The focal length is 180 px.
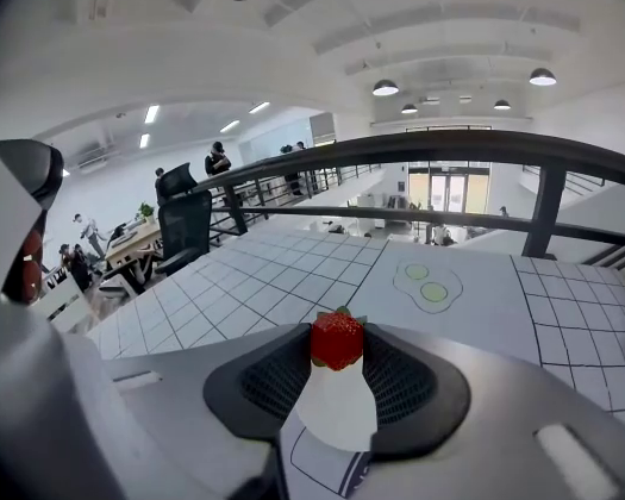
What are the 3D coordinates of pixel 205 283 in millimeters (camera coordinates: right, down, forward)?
(-278, 90, 441)

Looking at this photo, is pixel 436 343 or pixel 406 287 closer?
pixel 436 343

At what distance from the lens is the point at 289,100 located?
9.439 feet

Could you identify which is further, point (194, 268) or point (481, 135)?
point (194, 268)

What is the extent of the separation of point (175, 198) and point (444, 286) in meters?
1.495

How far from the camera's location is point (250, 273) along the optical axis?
0.447 m

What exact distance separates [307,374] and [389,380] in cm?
5.1

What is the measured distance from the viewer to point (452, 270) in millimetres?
284

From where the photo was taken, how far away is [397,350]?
0.068 meters

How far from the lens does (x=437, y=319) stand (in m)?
0.217

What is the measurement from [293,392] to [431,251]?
0.393 metres

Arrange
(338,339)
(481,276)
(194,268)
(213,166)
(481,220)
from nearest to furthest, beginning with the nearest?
(338,339), (481,276), (481,220), (194,268), (213,166)

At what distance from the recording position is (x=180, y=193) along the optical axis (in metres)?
1.095

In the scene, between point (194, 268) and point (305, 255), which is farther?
point (194, 268)

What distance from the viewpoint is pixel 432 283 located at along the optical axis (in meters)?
0.275

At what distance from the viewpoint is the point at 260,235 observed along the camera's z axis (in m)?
0.662

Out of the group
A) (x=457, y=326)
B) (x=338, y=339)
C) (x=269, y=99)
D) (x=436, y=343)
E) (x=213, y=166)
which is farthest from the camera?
(x=213, y=166)

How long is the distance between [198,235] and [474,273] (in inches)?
50.83

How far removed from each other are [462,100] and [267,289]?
6.404 meters

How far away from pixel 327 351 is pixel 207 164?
4036 mm

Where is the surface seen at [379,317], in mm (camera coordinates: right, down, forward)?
(99, 104, 255)

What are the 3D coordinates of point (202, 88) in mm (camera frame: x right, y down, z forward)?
(-1578, -2118, 1746)

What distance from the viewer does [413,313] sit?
240mm
